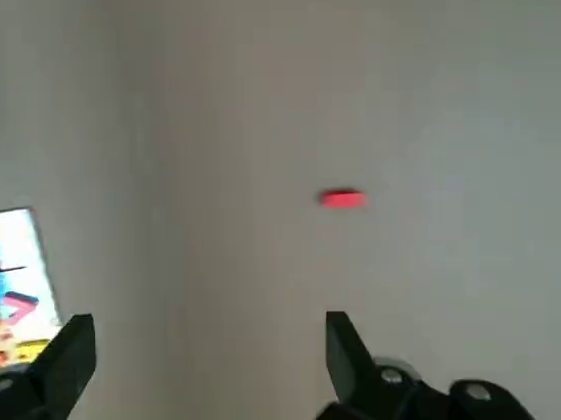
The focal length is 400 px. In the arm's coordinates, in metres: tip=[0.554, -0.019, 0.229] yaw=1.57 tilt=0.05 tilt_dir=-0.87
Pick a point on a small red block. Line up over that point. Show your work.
Small red block: pixel (337, 199)
Going straight down, the gripper lands at: (236, 198)
Offset right in the image ≈ 0.094 m
Offset up in the image ≈ 0.000 m
Image right, in the arm's axes = (cos(yaw), sin(yaw)) = (cos(1.57), sin(1.57)) = (0.001, 1.000)
Image up, in the arm's axes = (-sin(yaw), cos(yaw)) = (-1.000, 0.001)
Move = offset right × image right + offset up × image up = 0.094 × (0.001, 1.000) + 0.000 × (-1.000, 0.001) = (0.000, 0.094) m
New position = tip + move = (0.554, -0.019) + (0.000, 0.094) = (0.554, 0.075) m
Distance to move = √(0.000² + 0.094²) = 0.094 m
Already lined up (within 0.02 m)? 0.094 ≥ 0.02, so no
